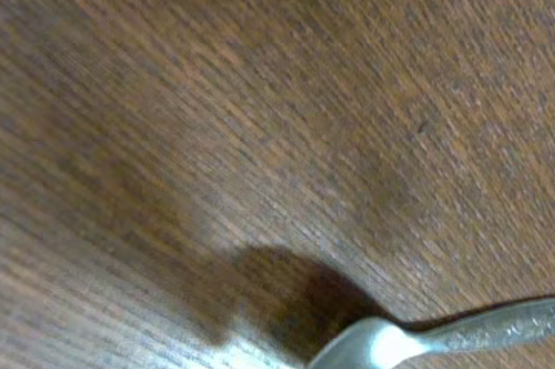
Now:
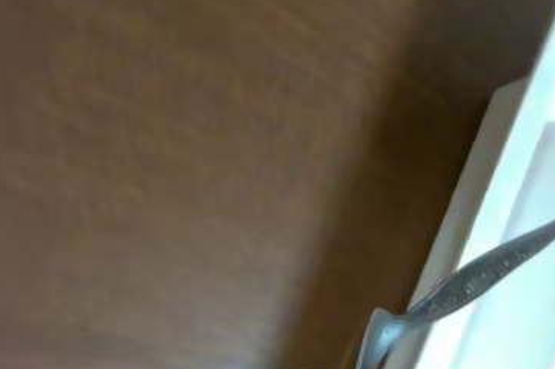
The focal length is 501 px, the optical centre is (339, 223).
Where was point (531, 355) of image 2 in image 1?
out of view
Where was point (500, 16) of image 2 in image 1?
out of view
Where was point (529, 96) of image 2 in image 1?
out of view
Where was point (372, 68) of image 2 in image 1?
out of view
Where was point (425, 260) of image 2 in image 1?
out of view
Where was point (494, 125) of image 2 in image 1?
out of view
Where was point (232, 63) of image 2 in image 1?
out of view
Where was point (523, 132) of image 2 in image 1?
out of view
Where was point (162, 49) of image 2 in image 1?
out of view
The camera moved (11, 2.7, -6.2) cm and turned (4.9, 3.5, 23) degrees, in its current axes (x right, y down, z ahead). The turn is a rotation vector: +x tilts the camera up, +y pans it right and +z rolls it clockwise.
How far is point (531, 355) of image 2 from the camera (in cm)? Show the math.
Match in image 1: out of view, so can't triangulate
Estimated depth ~ 25.9 cm
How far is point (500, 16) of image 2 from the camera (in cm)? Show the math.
Match in image 1: out of view, so can't triangulate
Estimated depth ~ 25.2 cm
